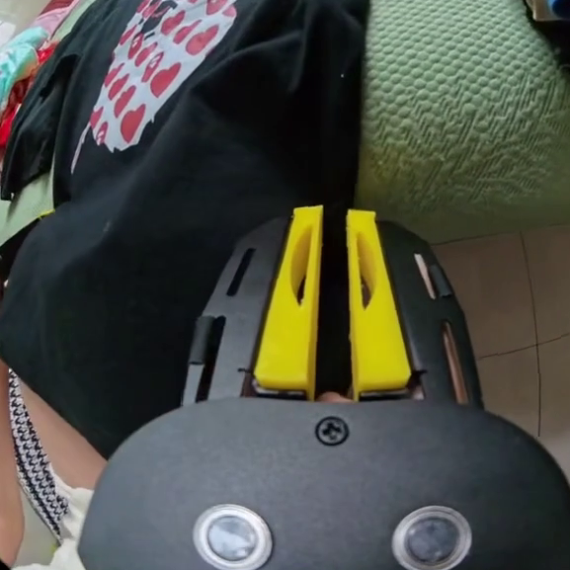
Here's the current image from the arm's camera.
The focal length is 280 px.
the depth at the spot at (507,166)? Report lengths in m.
Around 0.107 m.
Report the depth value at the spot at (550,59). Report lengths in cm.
Around 6.6 cm.
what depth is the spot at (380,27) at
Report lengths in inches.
Around 4.0 in.
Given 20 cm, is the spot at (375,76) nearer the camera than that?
Yes.
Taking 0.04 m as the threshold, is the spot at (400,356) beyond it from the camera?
Yes.
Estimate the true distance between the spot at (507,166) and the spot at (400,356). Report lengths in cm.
Around 12.9 cm.
